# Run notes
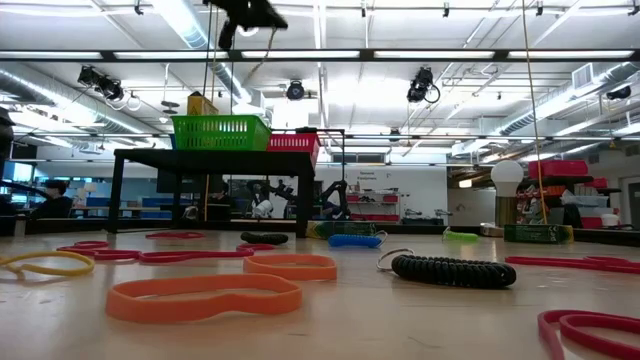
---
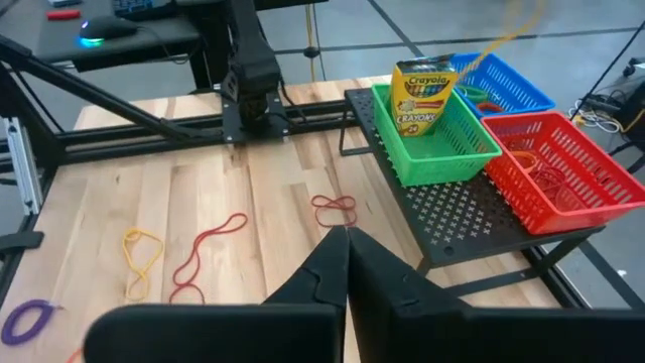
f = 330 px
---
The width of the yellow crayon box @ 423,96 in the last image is 7.5 centimetres.
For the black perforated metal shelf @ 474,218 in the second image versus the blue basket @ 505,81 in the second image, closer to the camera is the black perforated metal shelf.
